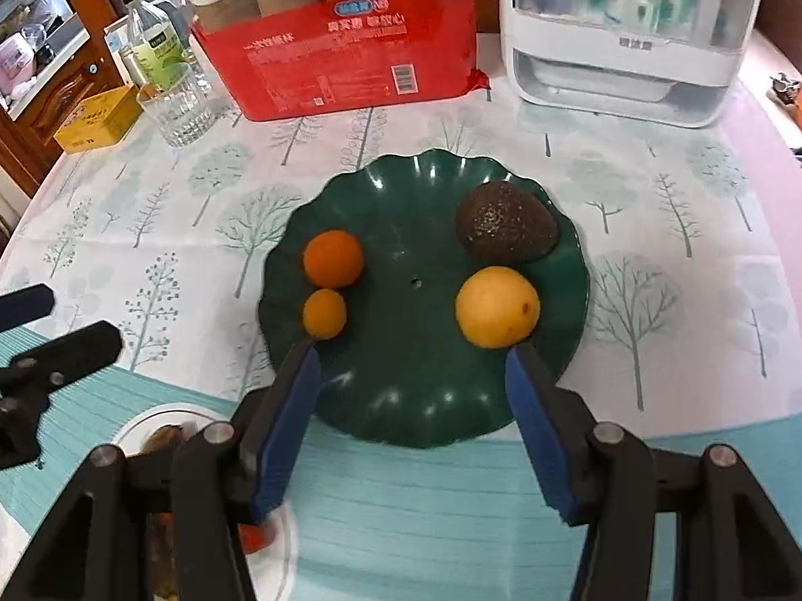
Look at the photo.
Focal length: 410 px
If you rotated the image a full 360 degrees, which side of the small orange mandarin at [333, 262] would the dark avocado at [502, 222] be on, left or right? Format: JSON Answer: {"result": "right"}
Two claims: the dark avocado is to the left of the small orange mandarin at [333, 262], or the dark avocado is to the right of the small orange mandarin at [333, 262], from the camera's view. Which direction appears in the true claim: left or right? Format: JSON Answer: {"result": "right"}
